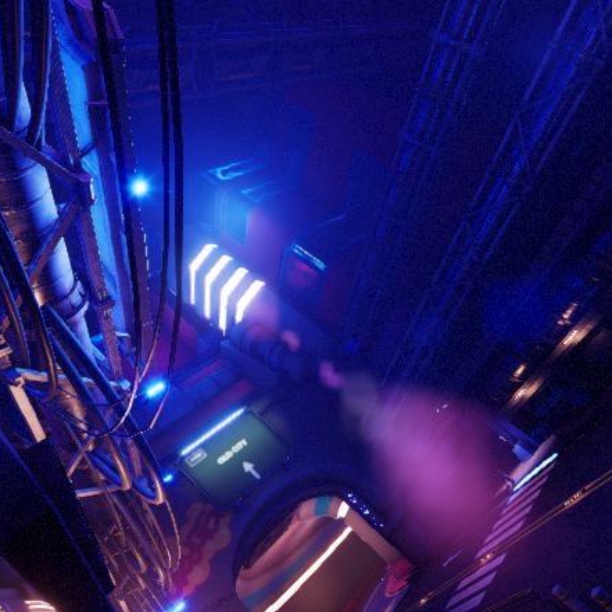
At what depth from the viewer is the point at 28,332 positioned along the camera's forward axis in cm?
782

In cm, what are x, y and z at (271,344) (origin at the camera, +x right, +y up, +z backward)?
(-307, -361, -3898)

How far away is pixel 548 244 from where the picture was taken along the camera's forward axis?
22702 millimetres

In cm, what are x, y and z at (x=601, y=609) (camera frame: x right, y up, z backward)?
(635, -653, -881)

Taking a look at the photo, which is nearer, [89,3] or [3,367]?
[89,3]

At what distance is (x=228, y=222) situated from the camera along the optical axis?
47057mm

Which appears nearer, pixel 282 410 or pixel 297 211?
pixel 282 410

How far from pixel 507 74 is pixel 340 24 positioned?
19.6 meters

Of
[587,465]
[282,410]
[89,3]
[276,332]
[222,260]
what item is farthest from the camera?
[222,260]

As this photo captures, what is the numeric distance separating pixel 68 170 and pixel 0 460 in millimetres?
5743

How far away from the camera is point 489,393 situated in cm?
2857

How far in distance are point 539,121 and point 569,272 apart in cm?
789

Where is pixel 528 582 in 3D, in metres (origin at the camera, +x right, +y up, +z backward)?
(7.14, -8.91, -13.33)

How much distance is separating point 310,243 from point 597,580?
34.5m

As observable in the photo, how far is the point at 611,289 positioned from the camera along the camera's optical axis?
21.3 meters

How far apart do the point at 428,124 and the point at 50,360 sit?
26.0 meters

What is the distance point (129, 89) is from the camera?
21.3 m

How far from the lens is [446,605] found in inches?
774

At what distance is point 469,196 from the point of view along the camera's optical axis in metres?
36.7

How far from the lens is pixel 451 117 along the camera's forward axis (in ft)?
86.8

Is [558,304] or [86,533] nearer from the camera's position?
[86,533]

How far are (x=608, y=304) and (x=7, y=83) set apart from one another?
960 inches

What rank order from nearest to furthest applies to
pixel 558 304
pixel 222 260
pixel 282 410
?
pixel 558 304
pixel 282 410
pixel 222 260
